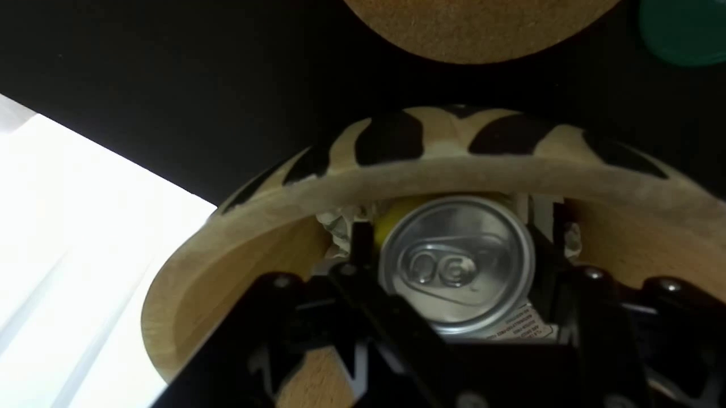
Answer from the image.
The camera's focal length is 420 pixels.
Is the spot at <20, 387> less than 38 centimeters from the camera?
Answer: no
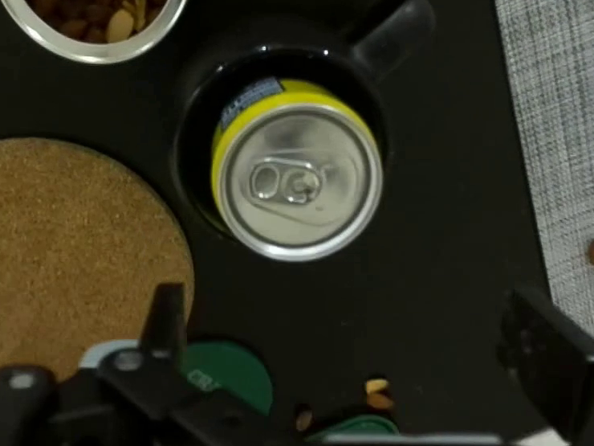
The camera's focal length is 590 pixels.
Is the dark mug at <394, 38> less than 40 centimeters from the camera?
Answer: yes
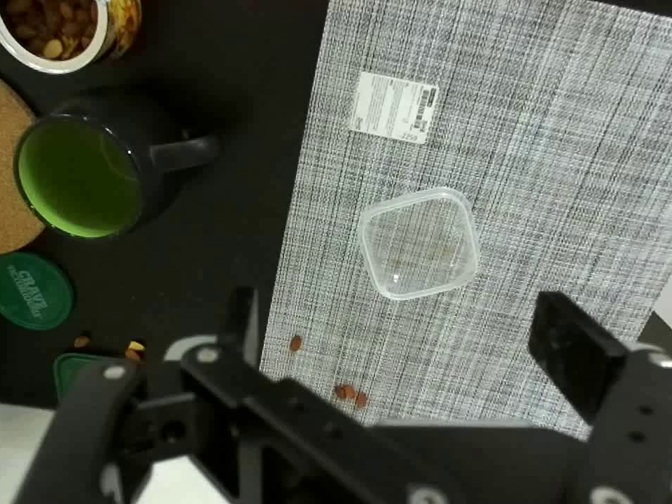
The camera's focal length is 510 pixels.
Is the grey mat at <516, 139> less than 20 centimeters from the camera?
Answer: no
